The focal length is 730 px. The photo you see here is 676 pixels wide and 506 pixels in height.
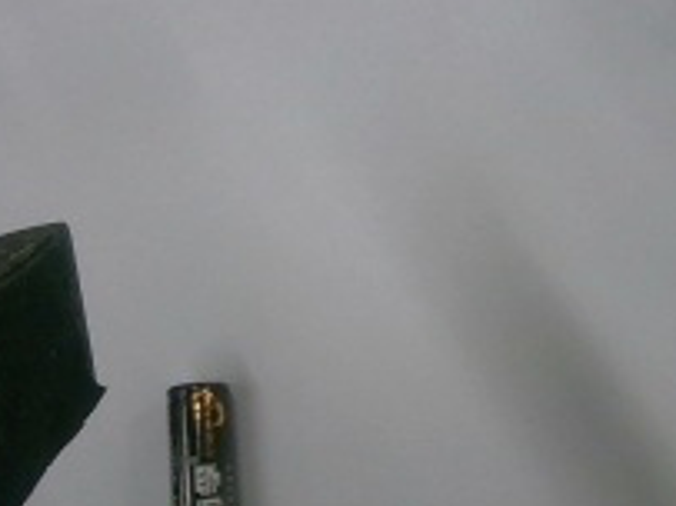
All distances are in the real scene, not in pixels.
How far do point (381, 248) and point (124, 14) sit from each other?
0.103 meters

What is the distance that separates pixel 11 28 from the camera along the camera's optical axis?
219 mm

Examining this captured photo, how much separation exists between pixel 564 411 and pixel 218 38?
5.24 inches

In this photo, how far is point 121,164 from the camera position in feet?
0.655

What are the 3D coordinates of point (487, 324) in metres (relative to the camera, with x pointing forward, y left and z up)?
(0.166, -0.035, -0.017)

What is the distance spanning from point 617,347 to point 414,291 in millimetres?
48

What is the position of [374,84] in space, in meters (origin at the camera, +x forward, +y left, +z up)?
(0.188, -0.010, 0.043)

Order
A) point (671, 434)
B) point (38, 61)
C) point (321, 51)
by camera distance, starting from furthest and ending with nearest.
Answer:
point (38, 61) > point (321, 51) > point (671, 434)

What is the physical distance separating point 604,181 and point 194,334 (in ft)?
0.349

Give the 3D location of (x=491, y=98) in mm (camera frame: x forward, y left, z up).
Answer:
(179, -39, 39)

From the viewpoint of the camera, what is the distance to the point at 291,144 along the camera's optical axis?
0.620ft

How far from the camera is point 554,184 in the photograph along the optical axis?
6.71 inches

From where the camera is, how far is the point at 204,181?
19.2cm

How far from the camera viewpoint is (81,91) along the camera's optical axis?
0.684 feet

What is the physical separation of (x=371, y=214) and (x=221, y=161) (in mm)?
43

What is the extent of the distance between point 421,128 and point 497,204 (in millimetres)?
28

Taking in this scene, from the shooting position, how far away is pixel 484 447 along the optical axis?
16.0 cm

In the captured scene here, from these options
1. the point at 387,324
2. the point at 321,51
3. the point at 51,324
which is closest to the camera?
the point at 51,324

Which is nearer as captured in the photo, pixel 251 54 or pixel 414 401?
pixel 414 401

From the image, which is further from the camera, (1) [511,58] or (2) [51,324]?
(1) [511,58]

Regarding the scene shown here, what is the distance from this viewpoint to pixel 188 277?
187 millimetres

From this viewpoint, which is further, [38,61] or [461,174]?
[38,61]

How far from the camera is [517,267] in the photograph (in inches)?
6.60
